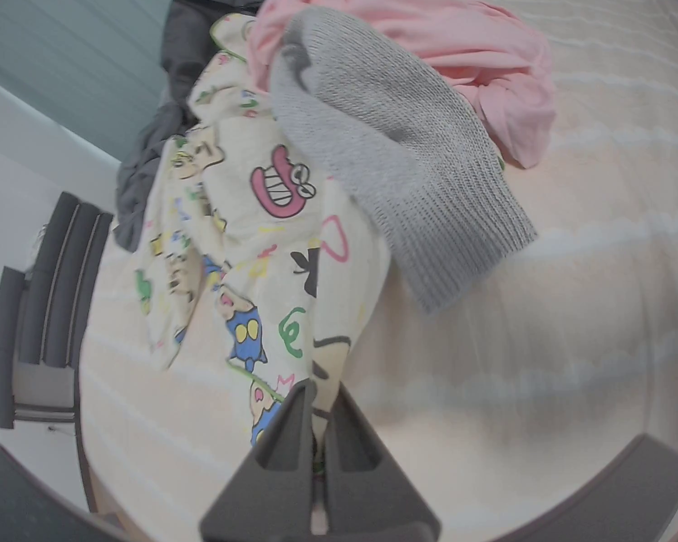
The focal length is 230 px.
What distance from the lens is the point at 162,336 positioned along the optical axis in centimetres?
18.8

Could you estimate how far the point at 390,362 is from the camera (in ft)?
0.430

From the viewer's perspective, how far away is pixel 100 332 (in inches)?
11.12

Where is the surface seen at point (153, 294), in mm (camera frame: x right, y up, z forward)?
(-179, -25, 185)

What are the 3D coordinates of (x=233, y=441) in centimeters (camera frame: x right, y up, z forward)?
(-7.7, -13.3, 14.6)

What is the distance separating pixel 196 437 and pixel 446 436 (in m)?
0.195

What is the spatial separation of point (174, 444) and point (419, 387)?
0.228 m

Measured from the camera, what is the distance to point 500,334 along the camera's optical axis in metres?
0.116

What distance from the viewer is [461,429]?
0.354ft

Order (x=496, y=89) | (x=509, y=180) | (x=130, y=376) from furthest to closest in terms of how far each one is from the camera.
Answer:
(x=130, y=376)
(x=509, y=180)
(x=496, y=89)

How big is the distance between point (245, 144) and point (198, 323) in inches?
6.25

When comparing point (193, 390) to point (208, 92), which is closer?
point (208, 92)

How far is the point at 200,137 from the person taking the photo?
0.139m

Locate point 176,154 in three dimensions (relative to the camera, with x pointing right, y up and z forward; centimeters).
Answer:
(-15.4, 11.1, 17.7)

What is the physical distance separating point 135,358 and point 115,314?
123mm

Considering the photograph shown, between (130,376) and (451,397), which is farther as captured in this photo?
(130,376)

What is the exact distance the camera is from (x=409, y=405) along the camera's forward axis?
0.398 ft

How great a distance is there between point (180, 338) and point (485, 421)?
0.246 metres

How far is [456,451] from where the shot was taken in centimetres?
10.5

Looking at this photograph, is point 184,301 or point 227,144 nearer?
point 227,144

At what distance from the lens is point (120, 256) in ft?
1.033

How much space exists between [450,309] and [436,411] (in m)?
0.057

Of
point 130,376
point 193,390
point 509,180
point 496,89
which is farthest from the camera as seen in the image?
point 130,376
